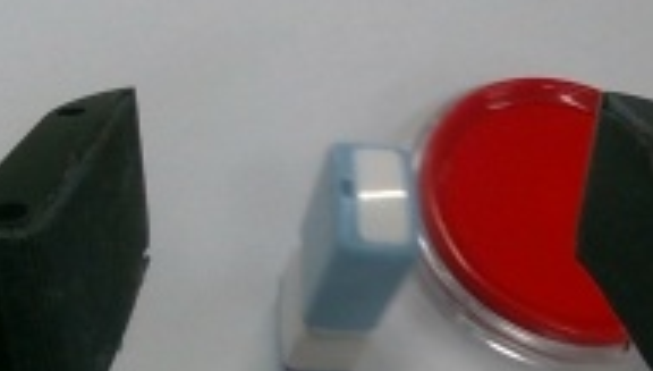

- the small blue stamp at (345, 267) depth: 0.123 m
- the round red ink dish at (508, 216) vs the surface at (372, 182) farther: the round red ink dish at (508, 216)
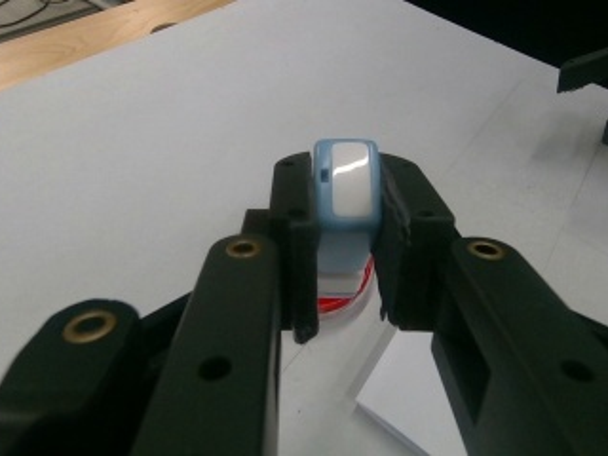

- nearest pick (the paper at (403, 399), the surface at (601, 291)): the paper at (403, 399)
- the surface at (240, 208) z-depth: 0.271 m
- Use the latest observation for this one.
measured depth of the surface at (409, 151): 0.329 m
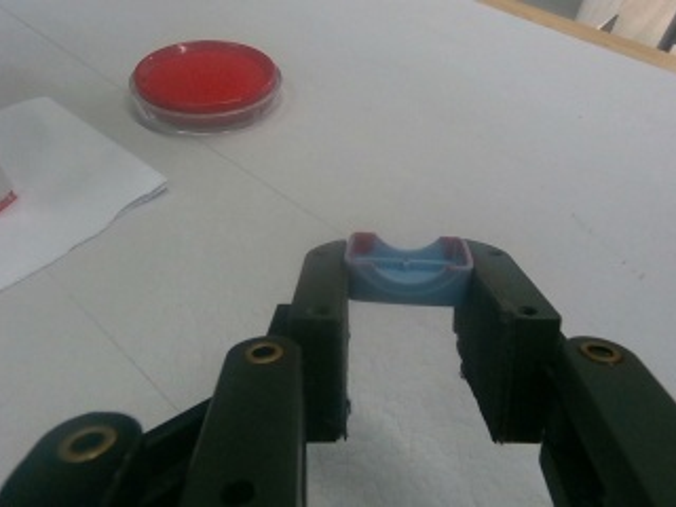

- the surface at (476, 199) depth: 0.217 m
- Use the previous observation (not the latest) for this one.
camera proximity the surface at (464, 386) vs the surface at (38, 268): the surface at (464, 386)
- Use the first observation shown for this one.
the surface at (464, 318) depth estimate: 0.174 m
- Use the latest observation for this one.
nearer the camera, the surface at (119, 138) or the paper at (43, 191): the paper at (43, 191)
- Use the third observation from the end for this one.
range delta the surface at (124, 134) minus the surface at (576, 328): -0.058 m
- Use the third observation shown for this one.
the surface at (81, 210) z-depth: 0.193 m
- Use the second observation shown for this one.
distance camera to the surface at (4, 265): 0.225 m
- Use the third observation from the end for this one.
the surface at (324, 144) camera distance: 0.199 m
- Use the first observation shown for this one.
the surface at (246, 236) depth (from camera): 0.181 m
